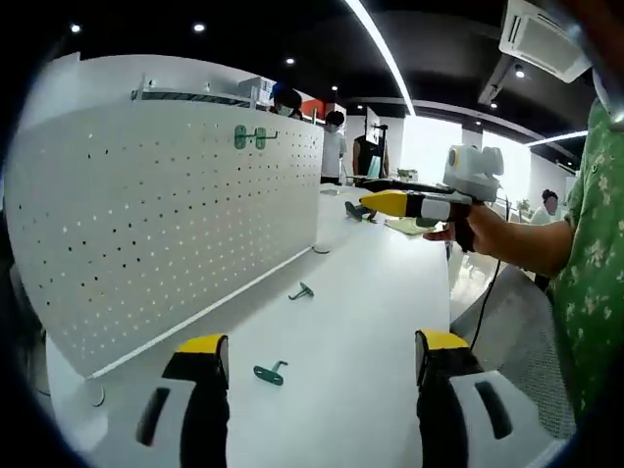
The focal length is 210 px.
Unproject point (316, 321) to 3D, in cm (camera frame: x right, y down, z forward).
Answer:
(0.7, 16.0, 35.7)

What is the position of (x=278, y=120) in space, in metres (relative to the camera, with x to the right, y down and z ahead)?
(-0.073, -0.239, 0.386)

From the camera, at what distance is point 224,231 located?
0.352 m

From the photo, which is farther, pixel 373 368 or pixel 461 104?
pixel 461 104

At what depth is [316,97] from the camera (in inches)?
163.92

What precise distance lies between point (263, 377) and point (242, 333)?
101 millimetres

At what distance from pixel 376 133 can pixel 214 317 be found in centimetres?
231.7

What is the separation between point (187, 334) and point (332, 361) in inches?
9.81

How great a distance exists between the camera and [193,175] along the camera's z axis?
0.889 feet

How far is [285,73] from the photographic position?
9.963ft

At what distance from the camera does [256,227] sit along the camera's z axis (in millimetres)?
423

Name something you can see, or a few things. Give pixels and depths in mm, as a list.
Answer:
- white table [371, 292]: 444 mm

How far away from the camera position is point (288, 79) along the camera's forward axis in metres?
3.274

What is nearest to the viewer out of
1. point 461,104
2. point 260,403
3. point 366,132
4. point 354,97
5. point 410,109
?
point 260,403

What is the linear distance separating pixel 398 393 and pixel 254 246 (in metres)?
0.384

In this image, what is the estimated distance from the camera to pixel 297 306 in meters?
0.392

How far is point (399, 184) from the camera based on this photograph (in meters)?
0.261

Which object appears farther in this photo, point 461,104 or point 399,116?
point 399,116
